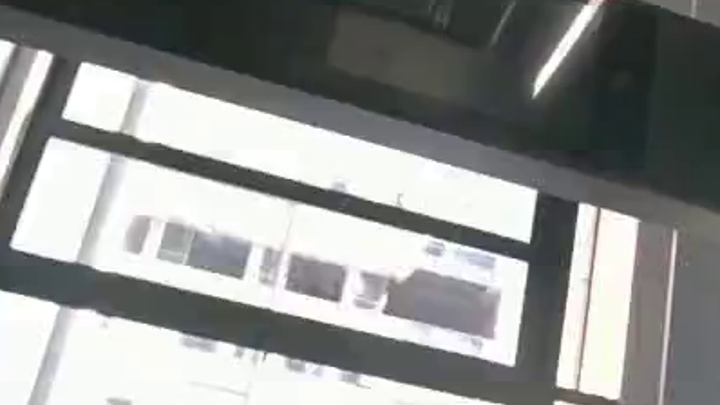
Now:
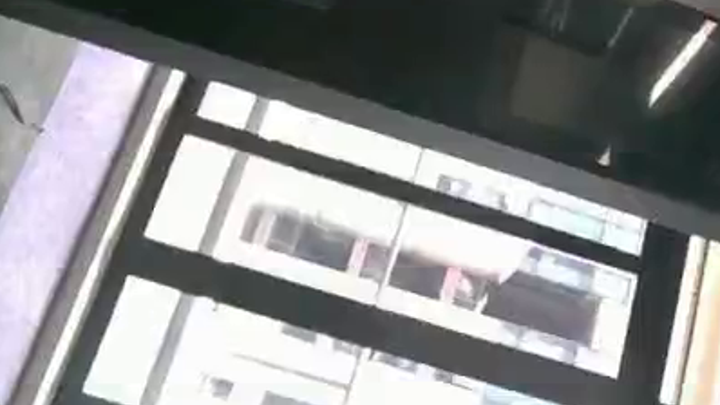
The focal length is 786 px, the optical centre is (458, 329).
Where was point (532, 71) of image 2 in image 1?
[354, 22]
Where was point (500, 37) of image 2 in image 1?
out of view
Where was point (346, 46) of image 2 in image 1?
out of view
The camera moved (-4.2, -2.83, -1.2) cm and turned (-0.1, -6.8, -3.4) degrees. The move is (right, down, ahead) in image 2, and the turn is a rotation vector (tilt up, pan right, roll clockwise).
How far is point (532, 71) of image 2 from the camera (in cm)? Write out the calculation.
Same point in image 1: (354, 22)
Lens distortion: small
Without the rotation = (354, 22) rotated by (0.1, 6.8, 3.4) degrees = (466, 20)
Disparity in x = 466 - 532 = -66 px
Pixels from centre = 466 - 458 = 8 px
Depth = (focal length · move right - pixels from centre · move ahead) / disparity = (786 · (-4.2) - 8 · (-1.2)) / (-66) = (-3301.2 - (-9.6)) / (-66) = -3291.6 / (-66) = 49.9 cm
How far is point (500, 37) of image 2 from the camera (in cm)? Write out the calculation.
Same point in image 1: out of view, so can't triangulate
Depth ≈ 49.3 cm
